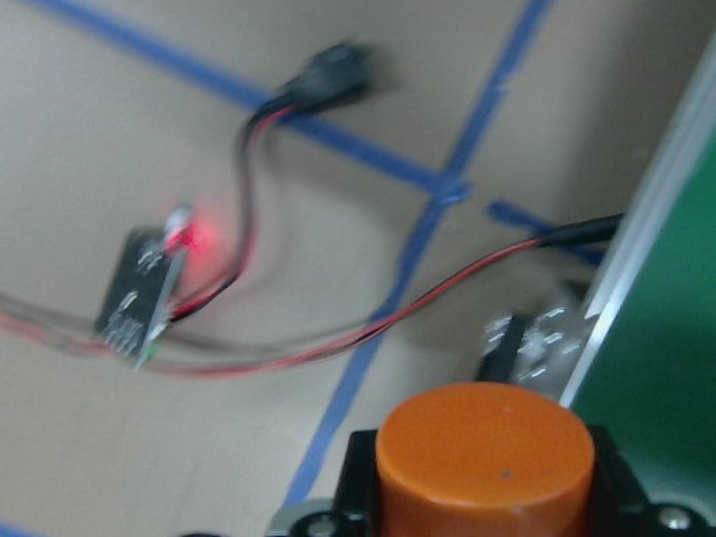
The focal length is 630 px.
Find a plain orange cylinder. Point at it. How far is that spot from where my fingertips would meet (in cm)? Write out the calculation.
Where the fingertips would meet: at (475, 463), depth ≈ 16.0 cm
Plain orange cylinder: at (485, 463), depth ≈ 13.0 cm
Ahead = object depth − fingertip depth = 13.0 − 16.0 = -3.0 cm
Right of the fingertips ≈ 0.0 cm
Down from the fingertips ≈ -1.1 cm
Total distance = √(ahead² + right² + down²) = √((-3.0)² + 0.0² + (-1.1)²) = 3.2 cm
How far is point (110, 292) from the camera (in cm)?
27.8
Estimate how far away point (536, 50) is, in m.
0.279
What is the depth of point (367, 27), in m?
0.275
